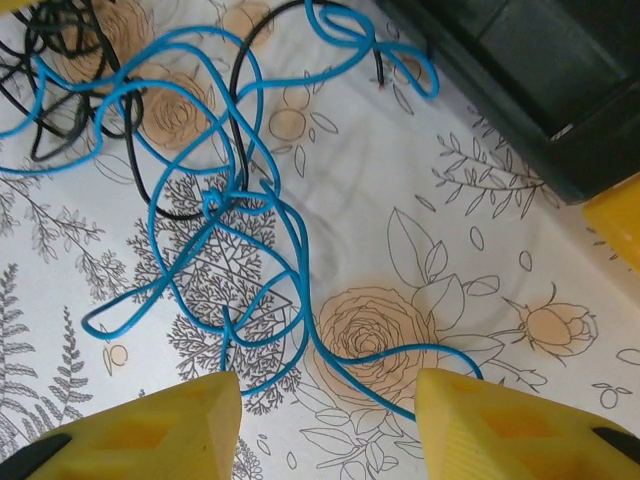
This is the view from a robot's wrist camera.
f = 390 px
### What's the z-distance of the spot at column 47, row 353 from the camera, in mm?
around 146 millimeters

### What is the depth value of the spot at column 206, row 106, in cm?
around 14 centimeters

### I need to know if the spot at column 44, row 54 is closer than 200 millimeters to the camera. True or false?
true

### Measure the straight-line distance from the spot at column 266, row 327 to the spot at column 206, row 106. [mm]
around 79 millimeters

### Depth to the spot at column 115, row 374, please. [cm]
around 14 centimeters

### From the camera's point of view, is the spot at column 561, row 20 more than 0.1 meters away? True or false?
false

